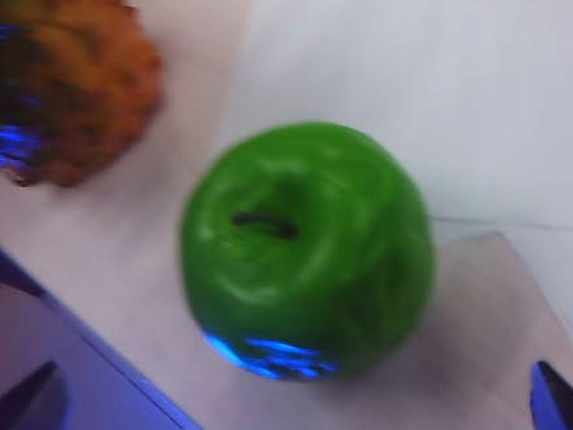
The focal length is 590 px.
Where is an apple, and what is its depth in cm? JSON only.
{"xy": [306, 245], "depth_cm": 16.5}
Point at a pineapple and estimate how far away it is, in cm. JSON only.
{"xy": [43, 75], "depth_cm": 21.5}
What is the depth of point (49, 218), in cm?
27.4
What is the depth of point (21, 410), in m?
0.082
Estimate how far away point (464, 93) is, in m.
0.254
